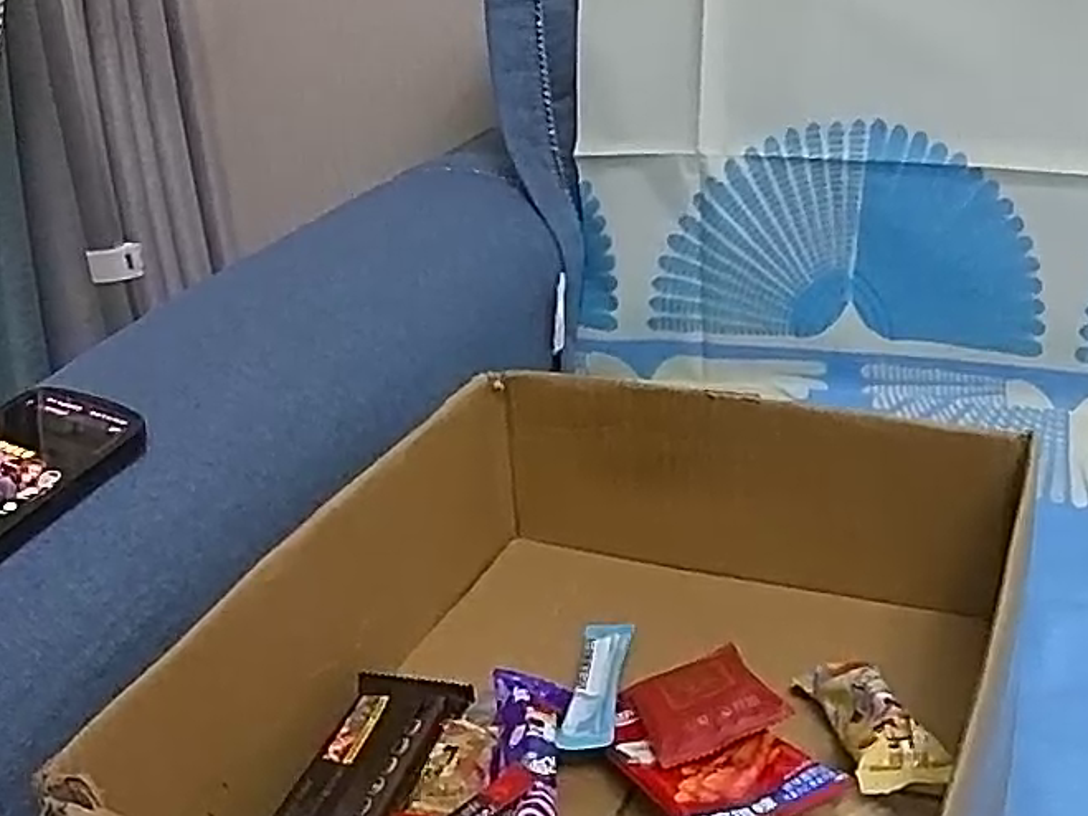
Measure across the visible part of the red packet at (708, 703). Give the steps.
Physical size ≈ 5.5 cm
Opposite edges: (636, 732), (764, 682)
Size in the image = √((764 − 636)² + (732 − 682)²) = 137 px
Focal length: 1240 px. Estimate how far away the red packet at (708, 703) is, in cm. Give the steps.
Depth = focal length × physical size ÷ size in the image = 1240 × 5.5 ÷ 137 = 49.8 cm
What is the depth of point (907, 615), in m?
0.596
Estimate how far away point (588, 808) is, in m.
0.496
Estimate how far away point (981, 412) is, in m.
0.813
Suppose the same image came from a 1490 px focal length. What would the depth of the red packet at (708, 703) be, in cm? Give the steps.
Depth = focal length × physical size ÷ size in the image = 1490 × 5.5 ÷ 137 = 59.8 cm
